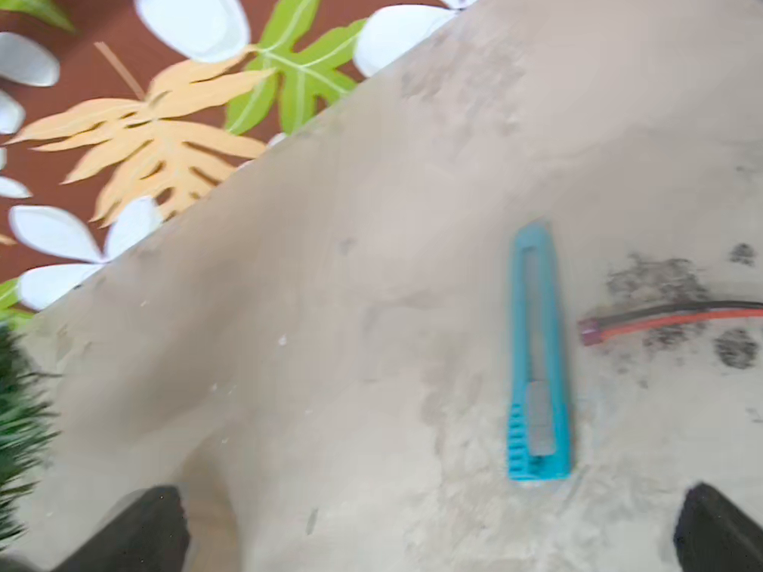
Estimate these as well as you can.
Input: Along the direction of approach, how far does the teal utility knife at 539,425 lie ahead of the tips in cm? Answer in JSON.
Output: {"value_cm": 13.2}
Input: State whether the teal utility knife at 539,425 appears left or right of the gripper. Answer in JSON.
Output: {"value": "right"}
